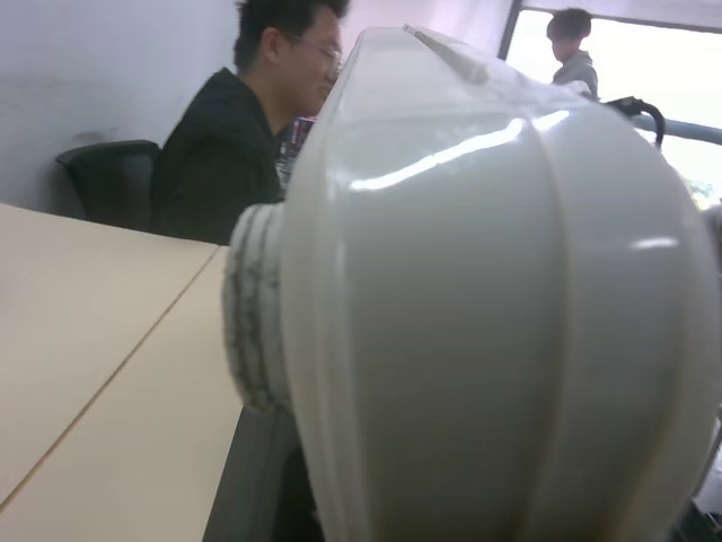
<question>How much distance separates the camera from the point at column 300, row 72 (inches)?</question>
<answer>31.2</answer>
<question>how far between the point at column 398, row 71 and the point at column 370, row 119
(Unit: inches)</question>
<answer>1.1</answer>
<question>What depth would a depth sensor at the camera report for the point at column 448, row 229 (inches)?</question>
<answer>1.9</answer>
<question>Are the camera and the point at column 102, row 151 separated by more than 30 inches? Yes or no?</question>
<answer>yes</answer>
